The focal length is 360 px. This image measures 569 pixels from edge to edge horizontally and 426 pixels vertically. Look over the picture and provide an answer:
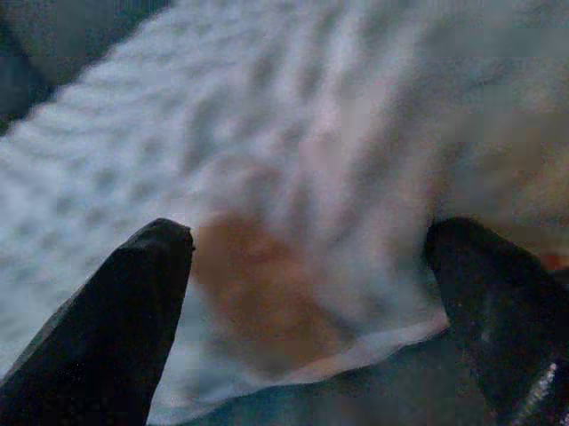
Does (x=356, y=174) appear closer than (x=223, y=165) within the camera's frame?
Yes

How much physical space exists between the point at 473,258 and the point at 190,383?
88 millimetres

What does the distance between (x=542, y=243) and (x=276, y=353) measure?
0.079 meters

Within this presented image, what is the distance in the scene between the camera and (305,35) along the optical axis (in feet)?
0.389

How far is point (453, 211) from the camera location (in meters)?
0.093

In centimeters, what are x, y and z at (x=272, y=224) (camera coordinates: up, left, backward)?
(-0.5, 0.3, -10.2)

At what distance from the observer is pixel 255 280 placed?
0.104m

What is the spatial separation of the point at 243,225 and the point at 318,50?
6.1 cm

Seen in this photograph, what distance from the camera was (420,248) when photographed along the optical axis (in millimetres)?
95

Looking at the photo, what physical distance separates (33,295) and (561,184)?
0.169 meters

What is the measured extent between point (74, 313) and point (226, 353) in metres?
0.053

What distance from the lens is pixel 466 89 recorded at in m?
0.090

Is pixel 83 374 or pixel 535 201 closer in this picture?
pixel 83 374

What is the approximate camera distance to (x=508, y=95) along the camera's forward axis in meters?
0.089

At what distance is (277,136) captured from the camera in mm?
109

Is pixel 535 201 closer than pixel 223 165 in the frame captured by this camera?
Yes

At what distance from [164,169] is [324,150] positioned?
2.38 inches

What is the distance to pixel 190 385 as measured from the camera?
0.111 m

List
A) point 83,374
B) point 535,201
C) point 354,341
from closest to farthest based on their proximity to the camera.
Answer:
point 83,374 < point 535,201 < point 354,341

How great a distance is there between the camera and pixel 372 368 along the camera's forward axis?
114mm

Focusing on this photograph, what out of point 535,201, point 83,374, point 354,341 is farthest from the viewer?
point 354,341

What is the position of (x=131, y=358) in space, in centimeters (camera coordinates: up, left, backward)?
(-2.8, 2.8, -6.6)

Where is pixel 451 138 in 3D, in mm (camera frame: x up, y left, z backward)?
(18, -41, -89)
